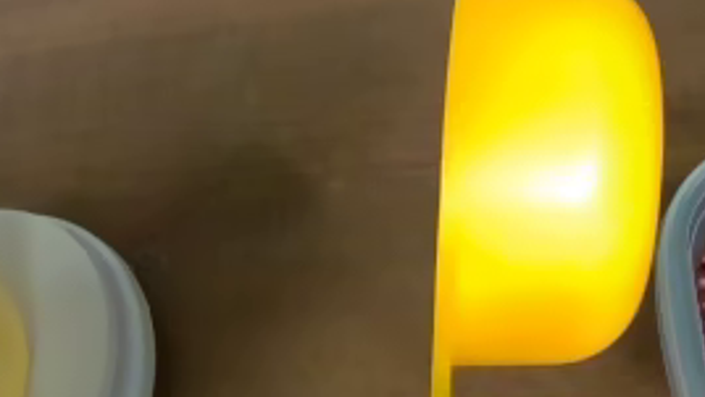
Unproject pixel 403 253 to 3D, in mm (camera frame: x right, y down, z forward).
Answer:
(22, 23, 358)

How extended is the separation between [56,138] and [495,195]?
388 mm

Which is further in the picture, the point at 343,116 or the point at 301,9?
the point at 301,9

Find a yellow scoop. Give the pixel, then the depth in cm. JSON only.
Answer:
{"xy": [543, 169], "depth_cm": 9.1}

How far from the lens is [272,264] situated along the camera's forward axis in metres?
0.37

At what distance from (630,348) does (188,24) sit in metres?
0.28

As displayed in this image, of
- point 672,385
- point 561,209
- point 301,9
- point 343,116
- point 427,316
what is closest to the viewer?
point 561,209

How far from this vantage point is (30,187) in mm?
433

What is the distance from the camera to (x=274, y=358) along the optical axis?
354 millimetres

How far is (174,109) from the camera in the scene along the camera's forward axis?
43.0 cm

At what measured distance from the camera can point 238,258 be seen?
0.38 m

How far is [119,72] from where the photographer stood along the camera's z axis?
45.2 cm

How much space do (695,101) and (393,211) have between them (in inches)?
5.44

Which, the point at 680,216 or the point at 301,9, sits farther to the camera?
the point at 301,9

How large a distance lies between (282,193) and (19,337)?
0.12 metres

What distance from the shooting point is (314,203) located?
38.2cm

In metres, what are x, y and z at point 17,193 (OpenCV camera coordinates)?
(-0.159, -0.003, 0.434)

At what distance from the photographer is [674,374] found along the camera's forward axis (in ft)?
0.77
